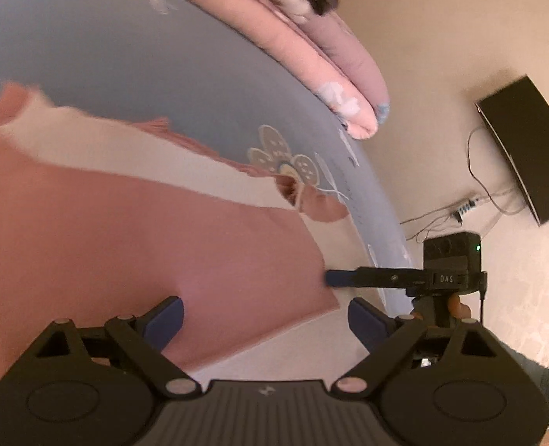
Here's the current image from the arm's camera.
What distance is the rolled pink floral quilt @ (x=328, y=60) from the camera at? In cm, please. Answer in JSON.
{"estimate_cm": 71.9}
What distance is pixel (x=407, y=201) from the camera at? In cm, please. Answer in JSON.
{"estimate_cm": 150.0}
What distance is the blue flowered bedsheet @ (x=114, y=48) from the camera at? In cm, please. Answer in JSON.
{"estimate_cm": 22.3}
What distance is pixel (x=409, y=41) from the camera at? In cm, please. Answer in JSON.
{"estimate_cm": 141.5}
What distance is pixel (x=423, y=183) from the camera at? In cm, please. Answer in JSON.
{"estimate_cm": 145.0}
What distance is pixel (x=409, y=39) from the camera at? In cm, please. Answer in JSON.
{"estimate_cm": 141.3}
